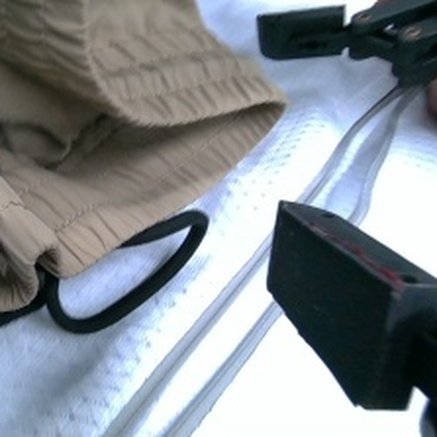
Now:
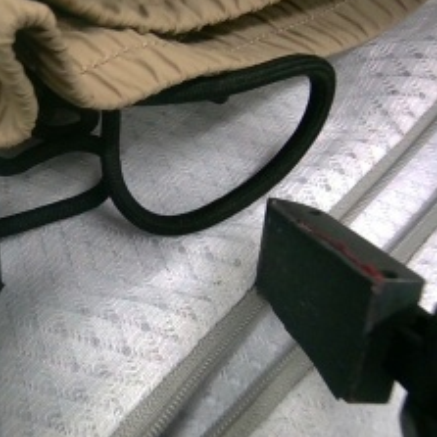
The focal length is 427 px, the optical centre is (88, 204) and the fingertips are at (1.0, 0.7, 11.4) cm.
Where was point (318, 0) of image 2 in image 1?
[198, 137]
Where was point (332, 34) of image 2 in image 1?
[208, 169]
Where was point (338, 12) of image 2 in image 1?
[211, 147]
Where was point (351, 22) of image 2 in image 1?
[220, 156]
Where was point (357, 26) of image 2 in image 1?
[224, 159]
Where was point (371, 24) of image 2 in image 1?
[232, 156]
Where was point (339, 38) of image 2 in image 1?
[213, 172]
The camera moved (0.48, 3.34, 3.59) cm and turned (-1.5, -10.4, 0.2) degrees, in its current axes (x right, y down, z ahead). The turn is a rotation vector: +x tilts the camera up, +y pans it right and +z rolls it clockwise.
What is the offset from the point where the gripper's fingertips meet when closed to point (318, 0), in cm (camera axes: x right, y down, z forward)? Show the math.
Match in image 1: (198, 137)
Lens distortion: small
Corrected for the turn = (198, 137) rotated by (1.5, 10.4, -0.2) degrees = (286, 120)
Parallax in y = 120 - 0 = 120 px
Pixels from centre = 120 - 204 = -84 px
Depth = (focal length · move down - pixels from centre · move ahead) / parallax = (427 · 3.34 - (-84) · 3.59) / 120 = (1426.18 - (-301.56)) / 120 = 1727.74 / 120 = 14.4 cm
Right of the camera = (x - centre x) · depth / focal length = (318 - 88) · 14.4 / 427 = 7.8 cm
Down from the camera = (y - centre y) · depth / focal length = (0 - 204) · 14.4 / 427 = -6.9 cm
Offset = (right, down, depth) - fingertips = (7.8, -6.9, 14.4) - (1.0, 0.7, 11.4) = (6.8, -7.6, 3.0) cm
If I closed now, would that point be between the fingertips? no
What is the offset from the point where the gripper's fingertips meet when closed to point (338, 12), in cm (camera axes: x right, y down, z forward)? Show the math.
Match in image 1: (211, 147)
Lens distortion: small
Corrected for the turn = (211, 147) rotated by (1.5, 10.4, -0.2) degrees = (301, 130)
Parallax in y = 130 - 12 = 118 px
Pixels from centre = 130 - 204 = -74 px
Depth = (focal length · move down - pixels from centre · move ahead) / parallax = (427 · 3.34 - (-74) · 3.59) / 118 = (1426.18 - (-265.66)) / 118 = 1691.84 / 118 = 14.3 cm
Right of the camera = (x - centre x) · depth / focal length = (338 - 88) · 14.3 / 427 = 8.4 cm
Down from the camera = (y - centre y) · depth / focal length = (12 - 204) · 14.3 / 427 = -6.4 cm
Offset = (right, down, depth) - fingertips = (8.4, -6.4, 14.3) - (1.0, 0.7, 11.4) = (7.4, -7.1, 2.9) cm
If I closed now, would that point be between the fingertips? no
